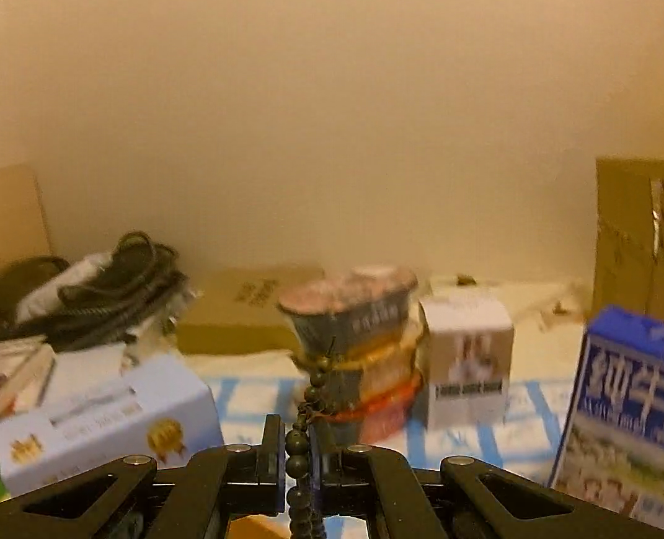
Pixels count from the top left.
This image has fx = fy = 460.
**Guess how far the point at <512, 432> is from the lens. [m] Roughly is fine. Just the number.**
0.68

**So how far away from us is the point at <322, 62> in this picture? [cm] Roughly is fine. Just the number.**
111

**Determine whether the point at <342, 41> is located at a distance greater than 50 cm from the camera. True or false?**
true

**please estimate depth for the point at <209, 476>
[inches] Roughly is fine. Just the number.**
3

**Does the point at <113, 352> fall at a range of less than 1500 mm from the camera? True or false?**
true

